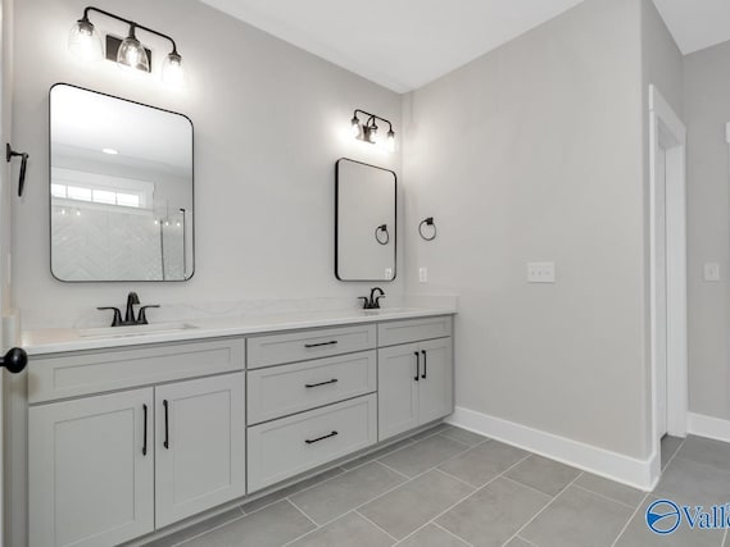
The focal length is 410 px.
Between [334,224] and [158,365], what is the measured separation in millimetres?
1578

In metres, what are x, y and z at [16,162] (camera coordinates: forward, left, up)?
(1.79, 1.50, 0.48)

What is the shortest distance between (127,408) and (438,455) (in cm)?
174

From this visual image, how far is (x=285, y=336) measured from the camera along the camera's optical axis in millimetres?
2038

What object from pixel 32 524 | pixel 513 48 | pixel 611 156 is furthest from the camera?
pixel 513 48

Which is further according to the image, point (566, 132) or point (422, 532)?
point (566, 132)

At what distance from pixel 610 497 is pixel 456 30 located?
2768 millimetres

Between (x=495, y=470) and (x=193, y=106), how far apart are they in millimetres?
2627

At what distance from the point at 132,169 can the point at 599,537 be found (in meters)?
2.72

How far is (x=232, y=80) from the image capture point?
2.43 metres

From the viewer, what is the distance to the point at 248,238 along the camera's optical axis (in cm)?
248

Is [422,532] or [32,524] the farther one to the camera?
[422,532]

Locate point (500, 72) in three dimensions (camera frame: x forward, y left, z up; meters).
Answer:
(2.76, -0.91, 1.35)

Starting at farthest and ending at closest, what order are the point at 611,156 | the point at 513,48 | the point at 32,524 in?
1. the point at 513,48
2. the point at 611,156
3. the point at 32,524

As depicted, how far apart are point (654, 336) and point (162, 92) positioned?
2.95 metres

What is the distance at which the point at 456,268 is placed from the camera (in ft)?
9.84

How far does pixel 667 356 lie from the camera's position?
111 inches

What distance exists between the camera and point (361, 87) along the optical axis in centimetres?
312

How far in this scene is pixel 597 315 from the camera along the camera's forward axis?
2.29 meters

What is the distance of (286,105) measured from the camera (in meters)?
2.68

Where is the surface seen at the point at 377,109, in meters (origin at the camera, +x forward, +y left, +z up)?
(3.24, -0.10, 1.29)

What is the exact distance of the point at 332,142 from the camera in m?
2.94

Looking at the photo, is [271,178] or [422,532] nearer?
[422,532]
